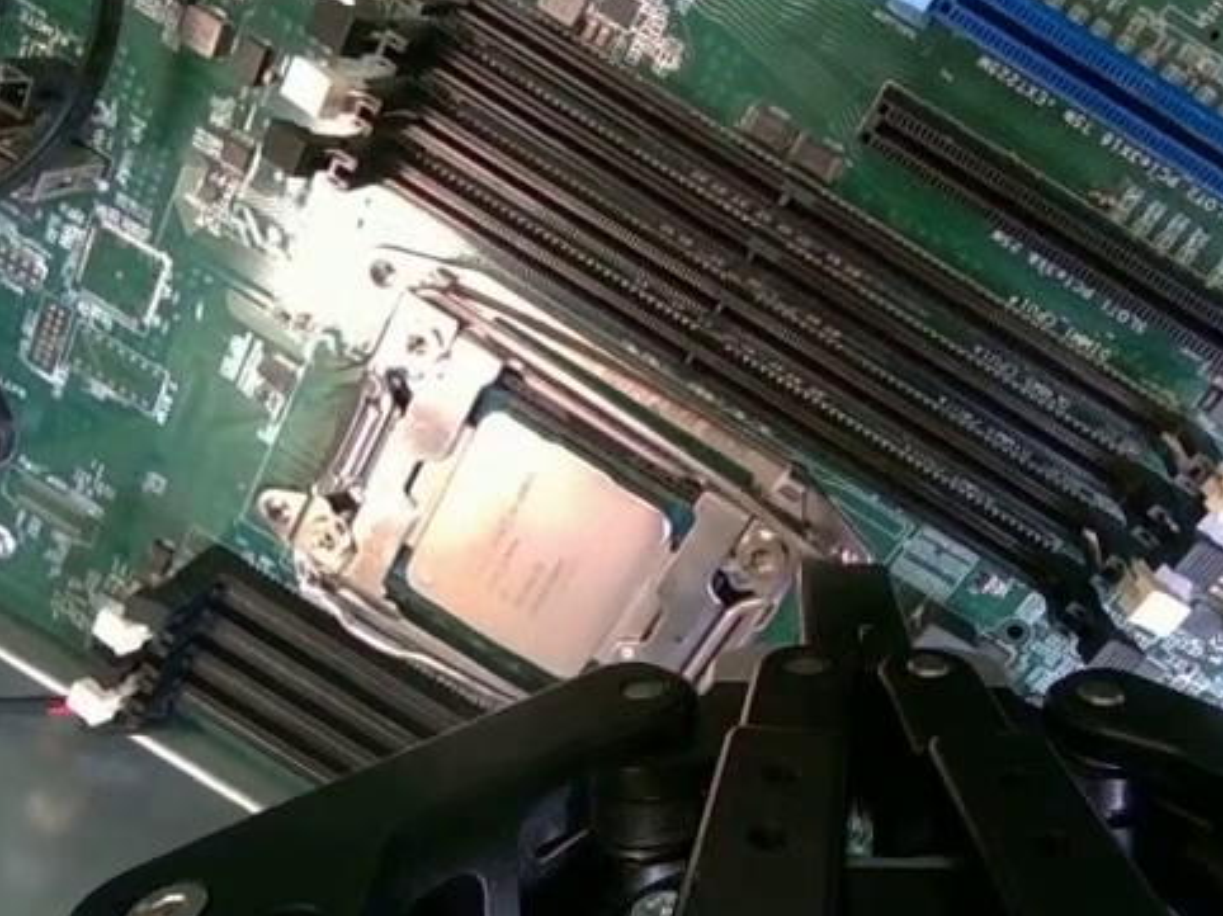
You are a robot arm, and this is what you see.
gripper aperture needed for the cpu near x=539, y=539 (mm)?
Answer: 39 millimetres
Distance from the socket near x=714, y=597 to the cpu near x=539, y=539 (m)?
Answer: 0.033 metres
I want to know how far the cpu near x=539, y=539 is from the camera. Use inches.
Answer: 7.0 inches
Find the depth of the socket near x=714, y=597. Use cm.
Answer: 17.6 centimetres
